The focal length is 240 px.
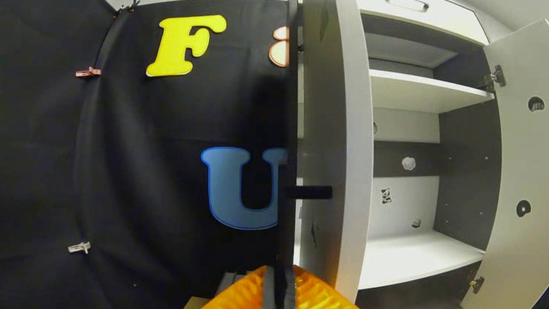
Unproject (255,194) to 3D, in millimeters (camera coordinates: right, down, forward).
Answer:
(-56, 136, 690)

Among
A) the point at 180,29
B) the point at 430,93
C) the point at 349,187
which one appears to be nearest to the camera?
the point at 349,187

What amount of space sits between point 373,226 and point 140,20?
3.933ft

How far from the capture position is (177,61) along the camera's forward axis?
2.292 feet

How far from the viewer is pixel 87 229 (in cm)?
61.2

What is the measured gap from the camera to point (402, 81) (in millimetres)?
376

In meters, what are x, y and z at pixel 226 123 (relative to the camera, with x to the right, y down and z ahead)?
(-0.146, -0.107, 0.694)

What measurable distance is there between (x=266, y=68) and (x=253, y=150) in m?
0.303

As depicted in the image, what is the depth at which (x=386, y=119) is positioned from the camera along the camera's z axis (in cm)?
63.7

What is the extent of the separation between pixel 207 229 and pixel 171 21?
85.9cm

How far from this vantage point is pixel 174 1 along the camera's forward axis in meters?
0.713

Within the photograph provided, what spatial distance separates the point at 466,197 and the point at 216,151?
74.6cm

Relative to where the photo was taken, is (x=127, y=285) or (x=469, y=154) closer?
(x=469, y=154)

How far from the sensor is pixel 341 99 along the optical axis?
12.2 centimetres

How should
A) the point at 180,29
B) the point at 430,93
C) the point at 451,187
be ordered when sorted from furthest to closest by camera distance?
1. the point at 180,29
2. the point at 451,187
3. the point at 430,93

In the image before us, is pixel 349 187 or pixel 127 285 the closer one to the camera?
pixel 349 187

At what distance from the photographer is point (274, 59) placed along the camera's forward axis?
717 millimetres

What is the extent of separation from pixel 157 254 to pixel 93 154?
448mm

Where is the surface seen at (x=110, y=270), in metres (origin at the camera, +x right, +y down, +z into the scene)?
(-0.618, 0.489, 0.622)

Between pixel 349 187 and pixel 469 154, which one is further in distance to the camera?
pixel 469 154

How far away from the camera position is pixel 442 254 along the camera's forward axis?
1.336 feet

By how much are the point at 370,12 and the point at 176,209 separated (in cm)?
77.6

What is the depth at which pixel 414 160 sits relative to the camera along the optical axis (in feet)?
2.100
